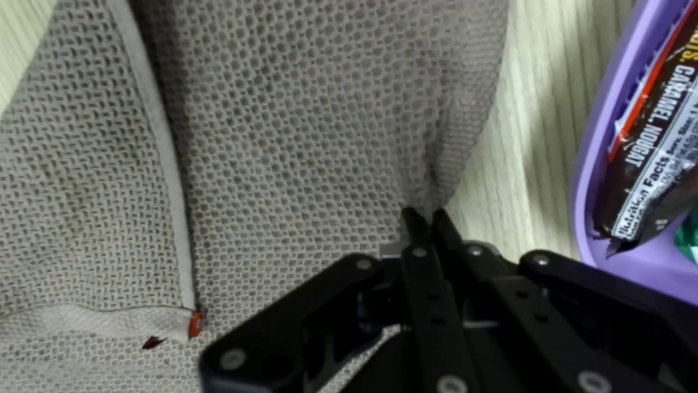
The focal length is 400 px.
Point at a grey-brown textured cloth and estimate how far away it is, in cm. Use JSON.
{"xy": [320, 111], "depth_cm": 16.9}
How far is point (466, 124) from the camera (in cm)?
16.4
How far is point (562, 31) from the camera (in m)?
0.16
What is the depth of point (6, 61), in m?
0.18
